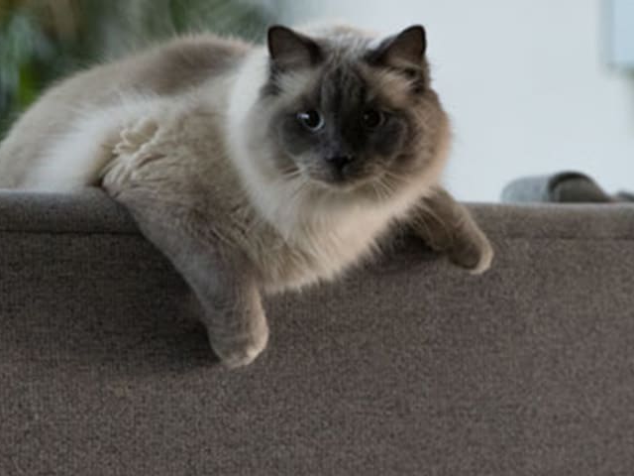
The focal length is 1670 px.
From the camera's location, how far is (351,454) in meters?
1.58

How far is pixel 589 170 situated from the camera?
3.26 m

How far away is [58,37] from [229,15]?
59cm

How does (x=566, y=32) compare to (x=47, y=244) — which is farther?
(x=566, y=32)

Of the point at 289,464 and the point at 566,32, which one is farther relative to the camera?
the point at 566,32

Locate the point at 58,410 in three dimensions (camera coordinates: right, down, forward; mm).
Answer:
(-222, 148, 1442)

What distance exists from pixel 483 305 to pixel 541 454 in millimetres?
165

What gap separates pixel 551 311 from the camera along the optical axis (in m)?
1.67

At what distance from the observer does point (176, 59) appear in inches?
71.4

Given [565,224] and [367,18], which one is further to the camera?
[367,18]

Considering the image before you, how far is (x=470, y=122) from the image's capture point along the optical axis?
140 inches

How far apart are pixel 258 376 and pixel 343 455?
12cm

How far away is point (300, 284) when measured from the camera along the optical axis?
156cm

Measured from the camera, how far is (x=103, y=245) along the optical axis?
147 centimetres

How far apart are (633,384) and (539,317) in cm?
14

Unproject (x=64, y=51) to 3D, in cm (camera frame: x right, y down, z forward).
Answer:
(-69, -51, 462)

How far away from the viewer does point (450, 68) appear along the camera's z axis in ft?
11.9

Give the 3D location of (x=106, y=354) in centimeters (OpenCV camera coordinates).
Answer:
(-18, 10, 146)

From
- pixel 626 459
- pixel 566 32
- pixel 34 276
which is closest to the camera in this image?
pixel 34 276

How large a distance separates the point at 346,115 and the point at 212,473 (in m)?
0.35

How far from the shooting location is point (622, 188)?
3186mm

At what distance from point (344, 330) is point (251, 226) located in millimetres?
133

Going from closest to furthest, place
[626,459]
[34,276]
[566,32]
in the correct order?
[34,276] < [626,459] < [566,32]
